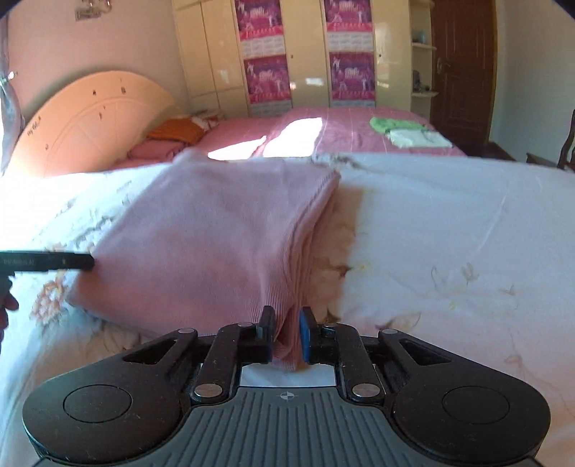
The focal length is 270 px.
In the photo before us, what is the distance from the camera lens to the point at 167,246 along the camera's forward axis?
0.634ft

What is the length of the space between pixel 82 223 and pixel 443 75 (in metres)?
3.05

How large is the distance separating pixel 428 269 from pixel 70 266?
1.051 ft

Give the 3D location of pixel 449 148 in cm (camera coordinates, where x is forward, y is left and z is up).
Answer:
(98.5, -71.6, 45.2)

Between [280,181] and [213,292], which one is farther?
[280,181]

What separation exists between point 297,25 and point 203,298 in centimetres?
239.3

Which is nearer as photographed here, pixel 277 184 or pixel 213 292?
pixel 213 292

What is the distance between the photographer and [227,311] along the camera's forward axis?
0.510ft

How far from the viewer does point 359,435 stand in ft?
0.15

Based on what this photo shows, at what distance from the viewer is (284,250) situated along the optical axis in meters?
0.17

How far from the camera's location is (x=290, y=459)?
0.04m

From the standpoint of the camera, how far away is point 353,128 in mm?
1251

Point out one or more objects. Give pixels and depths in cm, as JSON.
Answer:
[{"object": "pink cover", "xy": [352, 133], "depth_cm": 119.2}, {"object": "folded green cloth", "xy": [392, 124], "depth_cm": 123.2}]

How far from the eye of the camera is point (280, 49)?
5.948 feet

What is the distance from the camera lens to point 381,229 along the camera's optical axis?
0.25m

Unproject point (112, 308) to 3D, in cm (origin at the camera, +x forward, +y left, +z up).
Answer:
(18.7, 14.9, -5.0)

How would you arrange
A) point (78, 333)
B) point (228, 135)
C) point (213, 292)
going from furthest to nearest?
point (228, 135), point (78, 333), point (213, 292)

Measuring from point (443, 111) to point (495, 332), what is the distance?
116.61 inches
